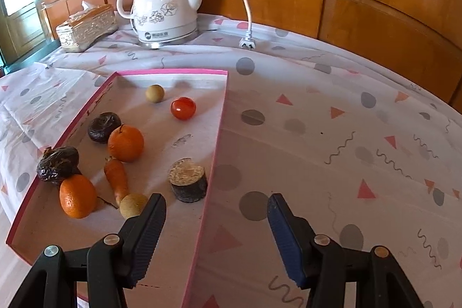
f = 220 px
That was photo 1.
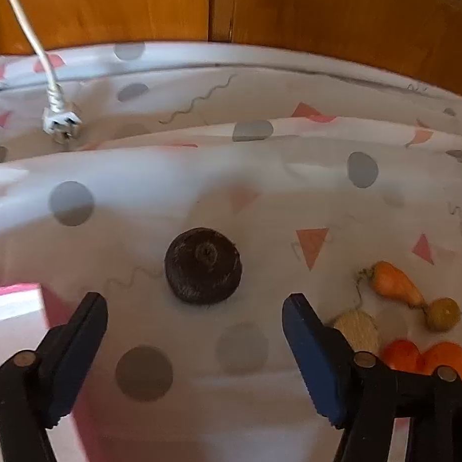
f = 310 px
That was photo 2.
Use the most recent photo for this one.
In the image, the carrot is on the right.
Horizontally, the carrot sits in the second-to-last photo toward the left.
